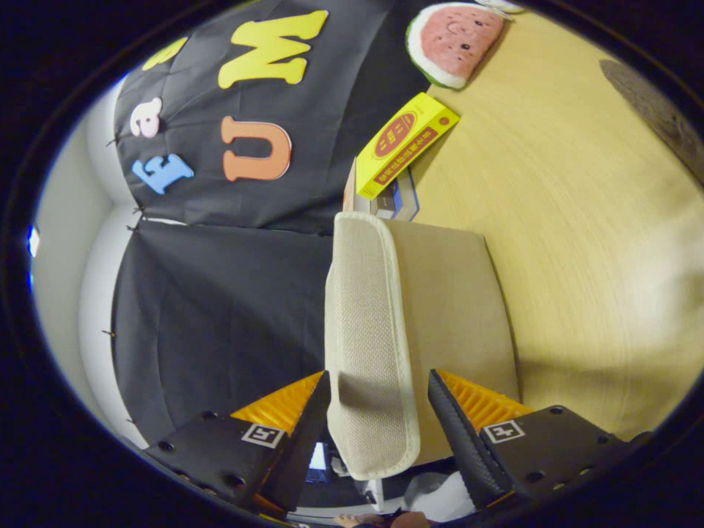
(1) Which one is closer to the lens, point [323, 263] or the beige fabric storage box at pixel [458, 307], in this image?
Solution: The beige fabric storage box at pixel [458, 307]
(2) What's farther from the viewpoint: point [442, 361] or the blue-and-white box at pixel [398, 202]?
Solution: The blue-and-white box at pixel [398, 202]
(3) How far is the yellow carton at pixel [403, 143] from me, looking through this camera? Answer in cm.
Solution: ~36.1 cm
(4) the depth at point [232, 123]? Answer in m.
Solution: ~0.611 m
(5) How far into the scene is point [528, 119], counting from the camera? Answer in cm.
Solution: ~16.8 cm
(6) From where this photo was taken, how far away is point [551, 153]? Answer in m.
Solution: ~0.147 m
